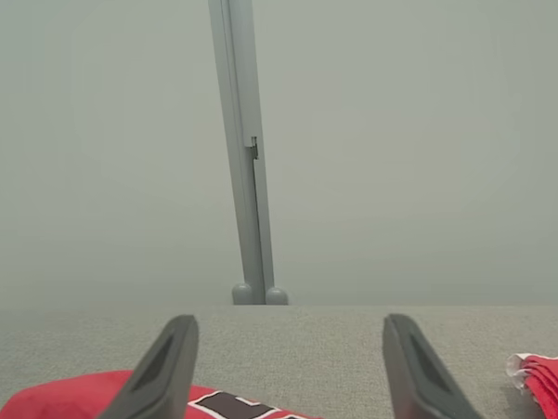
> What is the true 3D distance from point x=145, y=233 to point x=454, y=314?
~22.5 inches.
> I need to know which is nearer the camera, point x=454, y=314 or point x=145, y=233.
Point x=454, y=314.
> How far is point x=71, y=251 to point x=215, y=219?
~11.7 inches.
